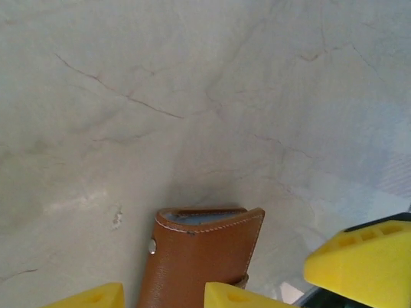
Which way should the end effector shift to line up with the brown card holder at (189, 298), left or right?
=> right
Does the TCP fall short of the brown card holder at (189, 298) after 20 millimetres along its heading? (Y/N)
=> Y
